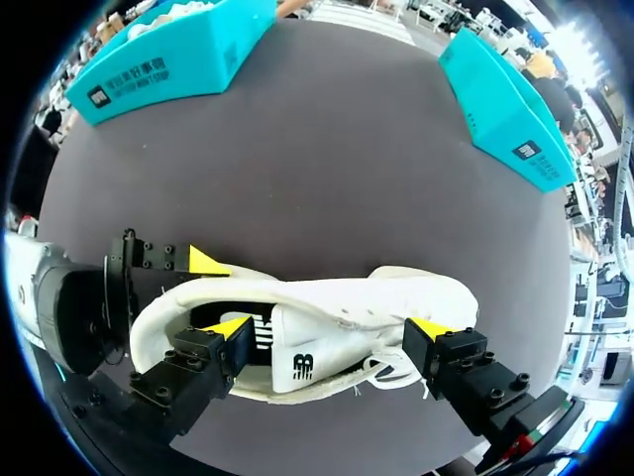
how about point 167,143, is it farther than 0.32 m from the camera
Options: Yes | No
No

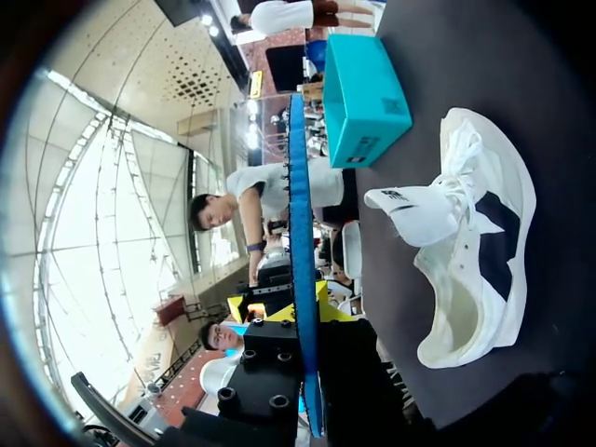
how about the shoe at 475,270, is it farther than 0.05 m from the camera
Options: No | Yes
Yes

